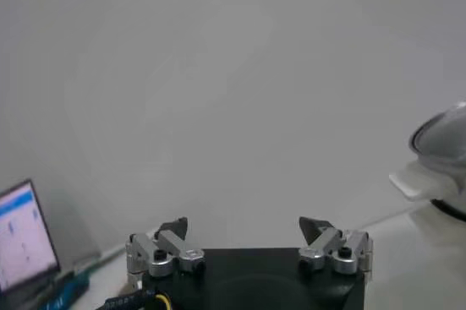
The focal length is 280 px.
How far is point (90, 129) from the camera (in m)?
0.699
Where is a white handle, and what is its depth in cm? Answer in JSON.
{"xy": [423, 184], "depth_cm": 29.9}
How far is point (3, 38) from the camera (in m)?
0.695
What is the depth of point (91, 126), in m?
0.697
